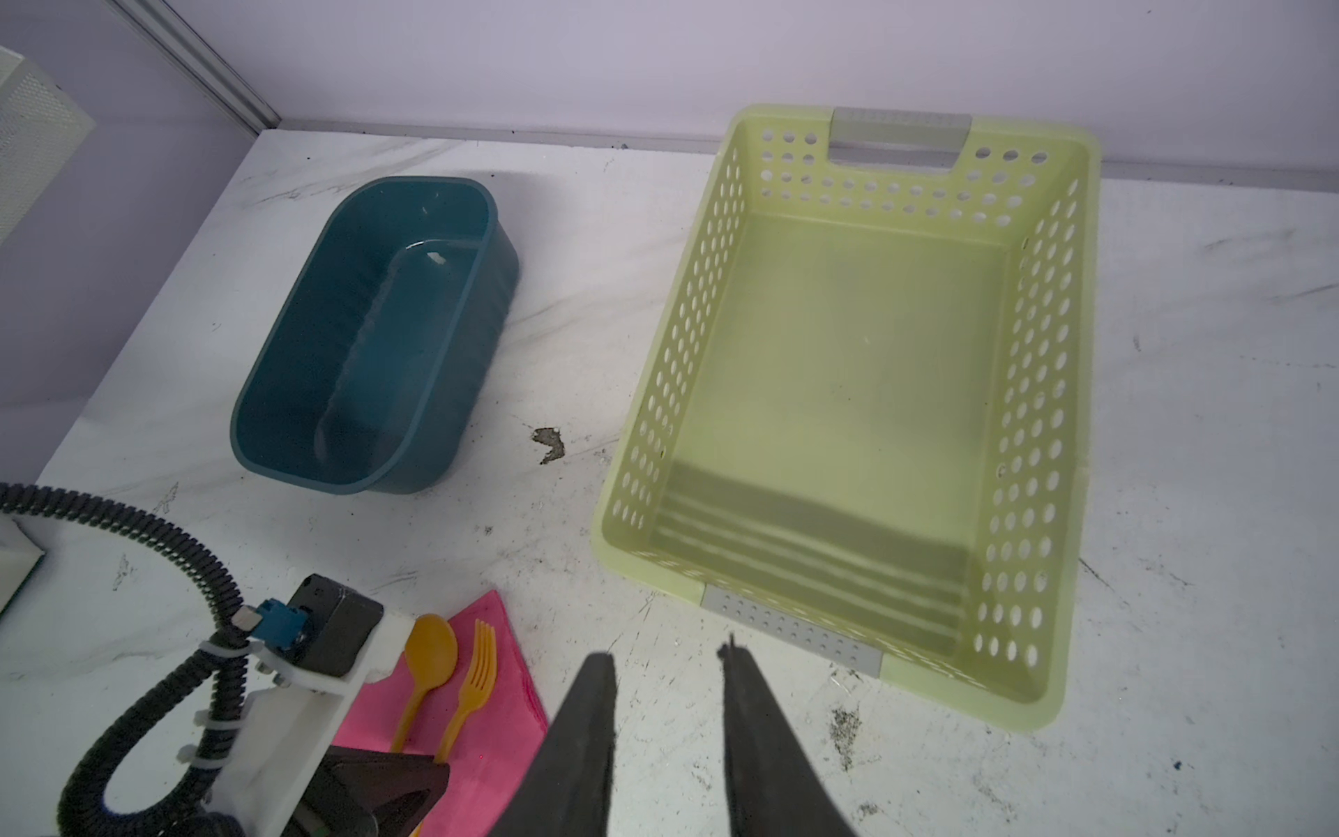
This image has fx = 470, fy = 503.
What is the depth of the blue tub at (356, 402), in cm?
37.6
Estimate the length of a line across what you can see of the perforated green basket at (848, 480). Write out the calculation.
Real size ~ 29.4 cm
Opposite edges: (823, 654), (883, 112)
Apparent size = sqrt((883 - 823)**2 + (654 - 112)**2) = 545 px
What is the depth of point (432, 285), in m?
0.432
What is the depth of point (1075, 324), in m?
0.231
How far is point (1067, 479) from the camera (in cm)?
20.9
